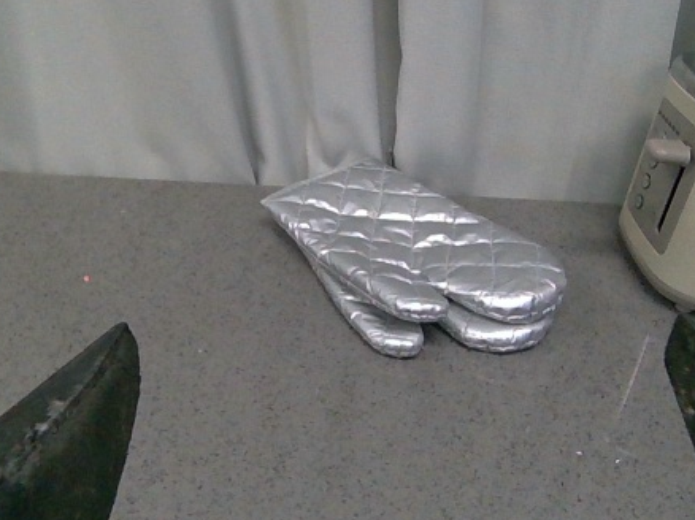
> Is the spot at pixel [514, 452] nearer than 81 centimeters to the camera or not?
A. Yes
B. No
A. Yes
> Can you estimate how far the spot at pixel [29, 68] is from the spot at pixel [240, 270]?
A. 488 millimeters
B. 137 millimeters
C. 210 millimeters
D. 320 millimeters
D. 320 millimeters
